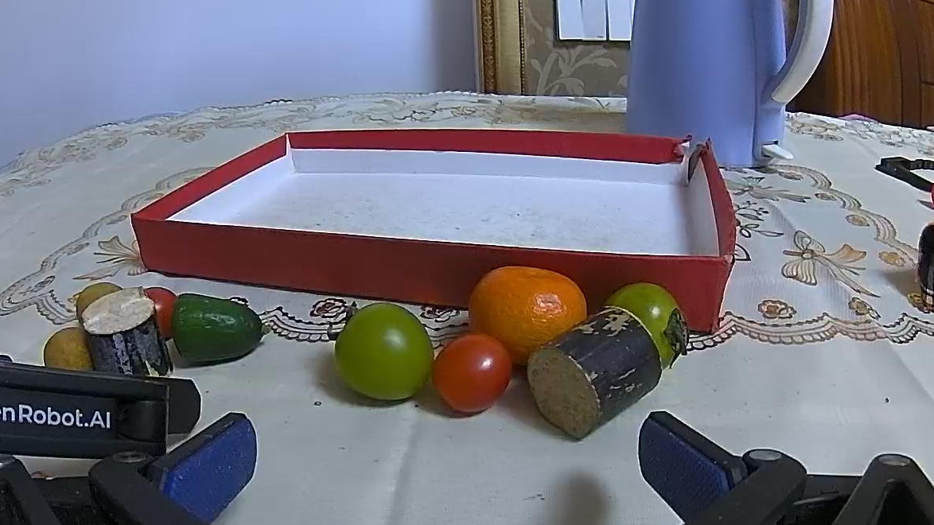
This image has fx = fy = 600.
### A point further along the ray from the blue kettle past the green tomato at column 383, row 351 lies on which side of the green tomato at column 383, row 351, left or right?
left

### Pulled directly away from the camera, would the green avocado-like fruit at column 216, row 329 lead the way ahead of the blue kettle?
no

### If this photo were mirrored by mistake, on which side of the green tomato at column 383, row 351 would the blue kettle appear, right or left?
left

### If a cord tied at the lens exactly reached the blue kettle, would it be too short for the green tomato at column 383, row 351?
no

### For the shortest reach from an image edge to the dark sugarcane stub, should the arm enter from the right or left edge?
left

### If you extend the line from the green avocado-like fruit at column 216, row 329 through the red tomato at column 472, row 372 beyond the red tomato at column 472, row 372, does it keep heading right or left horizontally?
right

